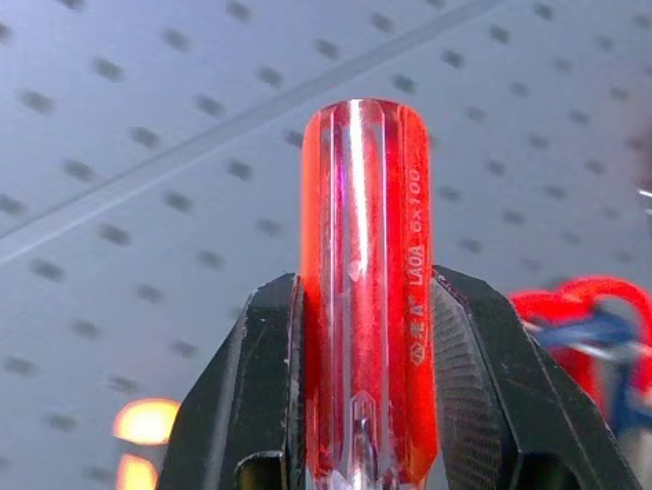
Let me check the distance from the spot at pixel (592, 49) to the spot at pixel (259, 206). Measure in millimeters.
160

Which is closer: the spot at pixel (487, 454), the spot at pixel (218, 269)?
spot at pixel (487, 454)

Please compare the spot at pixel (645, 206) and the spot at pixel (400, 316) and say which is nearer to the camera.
spot at pixel (400, 316)

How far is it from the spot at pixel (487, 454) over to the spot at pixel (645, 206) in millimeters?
223

